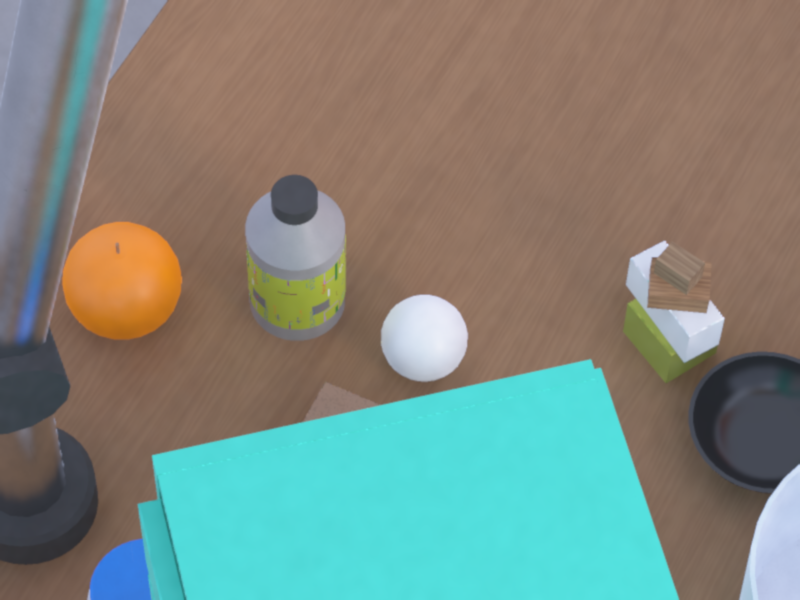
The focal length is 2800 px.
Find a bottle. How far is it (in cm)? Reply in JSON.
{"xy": [296, 260], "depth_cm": 179.0}
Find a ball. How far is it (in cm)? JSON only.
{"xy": [424, 338], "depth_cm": 181.1}
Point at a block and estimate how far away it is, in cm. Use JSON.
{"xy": [679, 268], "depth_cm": 177.8}
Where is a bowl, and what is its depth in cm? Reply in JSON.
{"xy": [749, 419], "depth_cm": 184.0}
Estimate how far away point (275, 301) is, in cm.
183.1
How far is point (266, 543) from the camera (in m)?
1.336
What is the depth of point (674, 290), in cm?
179.0
